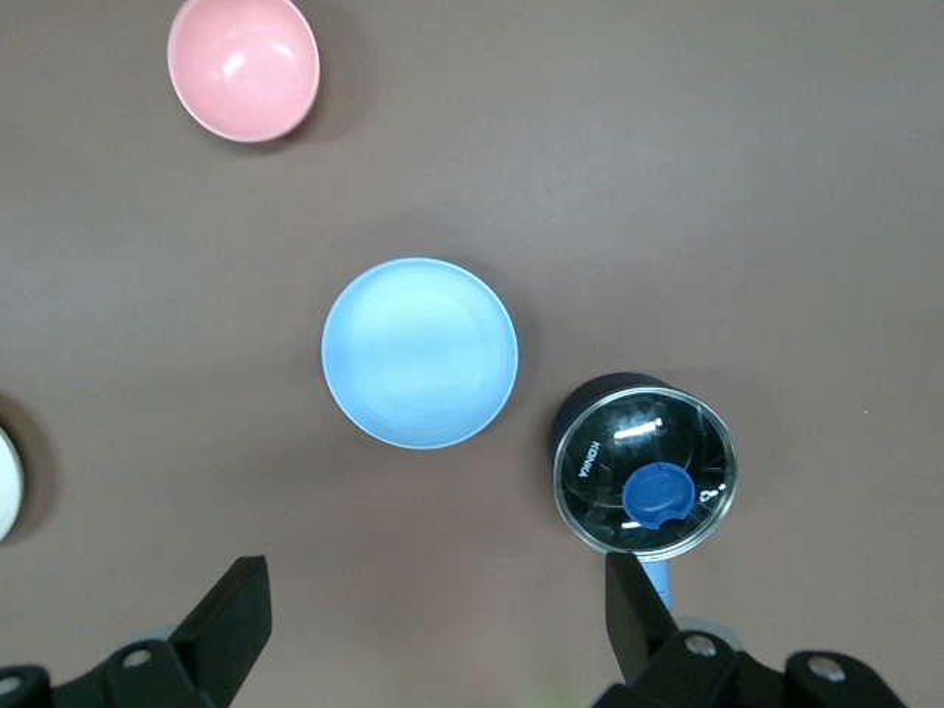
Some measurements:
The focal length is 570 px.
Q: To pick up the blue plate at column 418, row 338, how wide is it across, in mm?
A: 198 millimetres
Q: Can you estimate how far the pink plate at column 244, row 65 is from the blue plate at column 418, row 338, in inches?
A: 12.2 inches
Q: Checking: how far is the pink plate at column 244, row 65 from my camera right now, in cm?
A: 54.1 centimetres
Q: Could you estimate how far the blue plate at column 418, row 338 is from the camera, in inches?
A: 23.5 inches
